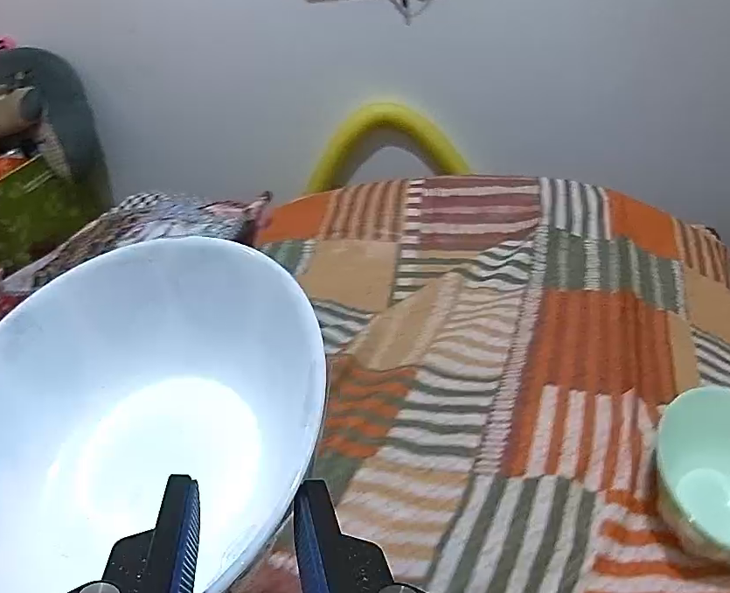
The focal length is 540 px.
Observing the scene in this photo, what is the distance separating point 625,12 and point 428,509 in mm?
1404

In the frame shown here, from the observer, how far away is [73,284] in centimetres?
17.8

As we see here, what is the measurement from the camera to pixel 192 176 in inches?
63.95

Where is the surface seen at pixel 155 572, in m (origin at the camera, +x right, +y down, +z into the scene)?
(-0.034, 0.047, 0.078)

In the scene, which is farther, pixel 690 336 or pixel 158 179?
pixel 158 179

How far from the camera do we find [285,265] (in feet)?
2.450

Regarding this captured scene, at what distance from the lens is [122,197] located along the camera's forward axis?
1685mm

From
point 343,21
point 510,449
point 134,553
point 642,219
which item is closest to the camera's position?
point 134,553

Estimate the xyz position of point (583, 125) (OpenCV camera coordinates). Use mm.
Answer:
(628, -481, 1379)

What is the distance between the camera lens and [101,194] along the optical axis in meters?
1.657

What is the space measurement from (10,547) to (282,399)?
10.2cm

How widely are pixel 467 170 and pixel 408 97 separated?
25.9cm

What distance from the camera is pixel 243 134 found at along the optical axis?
1534mm

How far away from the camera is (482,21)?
4.180 ft

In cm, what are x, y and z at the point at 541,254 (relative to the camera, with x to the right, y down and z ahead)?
(22.4, -5.6, 65.7)

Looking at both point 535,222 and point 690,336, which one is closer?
point 690,336

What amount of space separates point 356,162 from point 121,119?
2.469ft

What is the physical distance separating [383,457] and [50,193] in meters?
1.456

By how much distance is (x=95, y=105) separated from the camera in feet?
4.964

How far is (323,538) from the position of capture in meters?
0.095

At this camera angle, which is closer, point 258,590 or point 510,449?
point 258,590

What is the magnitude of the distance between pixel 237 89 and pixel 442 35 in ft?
1.967

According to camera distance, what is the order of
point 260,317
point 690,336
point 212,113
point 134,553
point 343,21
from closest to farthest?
point 134,553 < point 260,317 < point 690,336 < point 343,21 < point 212,113
